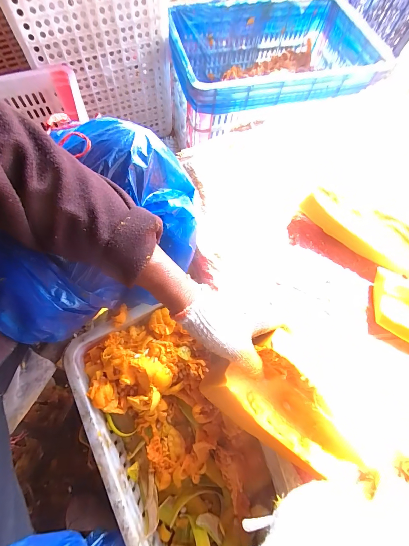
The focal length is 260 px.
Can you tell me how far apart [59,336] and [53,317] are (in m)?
0.035

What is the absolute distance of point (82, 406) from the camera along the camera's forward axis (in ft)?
1.166

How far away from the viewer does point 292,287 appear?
1.270 feet

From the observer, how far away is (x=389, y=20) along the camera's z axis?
1.013 meters

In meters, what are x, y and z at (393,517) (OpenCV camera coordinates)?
(0.202, 0.264, 0.300)

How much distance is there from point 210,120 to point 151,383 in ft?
2.018

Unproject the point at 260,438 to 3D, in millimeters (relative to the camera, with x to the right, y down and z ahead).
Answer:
(61, 185, 300)

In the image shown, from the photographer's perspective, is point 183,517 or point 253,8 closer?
point 183,517

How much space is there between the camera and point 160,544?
367 millimetres

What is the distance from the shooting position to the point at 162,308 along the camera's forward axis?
426 mm

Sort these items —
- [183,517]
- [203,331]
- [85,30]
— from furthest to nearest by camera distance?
[85,30], [183,517], [203,331]

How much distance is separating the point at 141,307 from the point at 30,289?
0.172 metres

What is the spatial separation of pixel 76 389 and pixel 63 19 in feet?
2.375

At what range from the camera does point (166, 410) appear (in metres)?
0.410

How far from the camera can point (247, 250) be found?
0.399 meters

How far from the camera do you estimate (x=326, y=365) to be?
35.6cm

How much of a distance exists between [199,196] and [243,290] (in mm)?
161

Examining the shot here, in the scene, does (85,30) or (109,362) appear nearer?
(109,362)

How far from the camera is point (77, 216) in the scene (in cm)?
22.8

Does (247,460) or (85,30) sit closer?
(247,460)

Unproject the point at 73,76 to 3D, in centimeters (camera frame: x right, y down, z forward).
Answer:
(-30.5, -45.1, 59.0)

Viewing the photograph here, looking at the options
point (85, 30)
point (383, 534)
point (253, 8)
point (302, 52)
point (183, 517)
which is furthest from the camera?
point (302, 52)

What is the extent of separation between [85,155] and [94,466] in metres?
0.630
